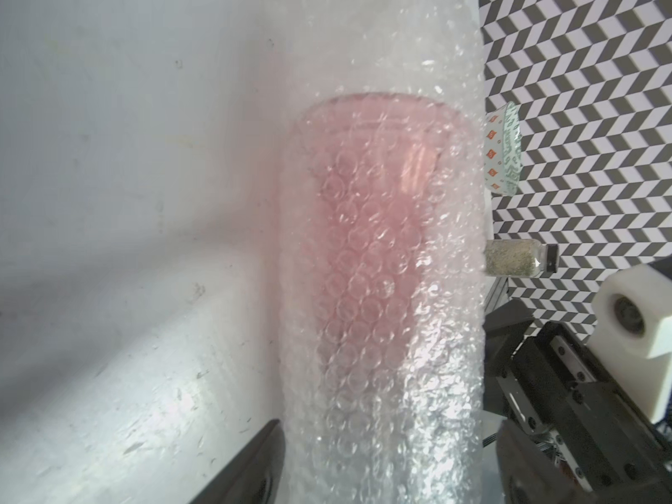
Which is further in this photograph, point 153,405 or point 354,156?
point 153,405

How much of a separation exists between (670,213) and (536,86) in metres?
0.314

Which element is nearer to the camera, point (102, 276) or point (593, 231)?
point (102, 276)

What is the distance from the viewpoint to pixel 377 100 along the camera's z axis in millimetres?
82

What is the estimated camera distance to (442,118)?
0.279 ft

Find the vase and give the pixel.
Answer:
[369,244]

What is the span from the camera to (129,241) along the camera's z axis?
0.391 ft

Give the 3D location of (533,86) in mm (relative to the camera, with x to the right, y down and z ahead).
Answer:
(357, -280, 481)

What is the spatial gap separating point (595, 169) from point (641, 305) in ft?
1.700

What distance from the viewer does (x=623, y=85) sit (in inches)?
16.14

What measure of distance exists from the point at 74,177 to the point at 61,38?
4.3 cm

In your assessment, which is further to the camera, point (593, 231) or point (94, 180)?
point (593, 231)

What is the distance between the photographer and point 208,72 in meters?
0.141

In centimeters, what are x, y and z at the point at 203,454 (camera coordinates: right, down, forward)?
(-6.4, 9.4, 14.4)

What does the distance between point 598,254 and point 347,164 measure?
70.0 centimetres

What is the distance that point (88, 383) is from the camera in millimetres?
113

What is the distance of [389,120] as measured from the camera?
0.082 meters

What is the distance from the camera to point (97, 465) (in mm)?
115
